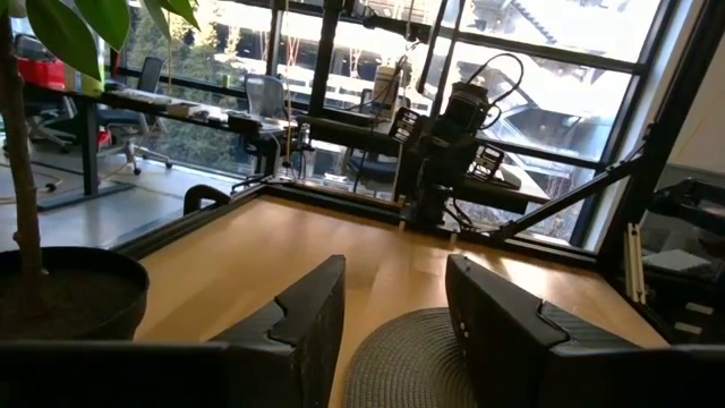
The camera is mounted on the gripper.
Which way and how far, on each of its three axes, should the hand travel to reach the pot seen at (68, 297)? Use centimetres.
left 20.9 cm / down 8.3 cm / forward 11.0 cm
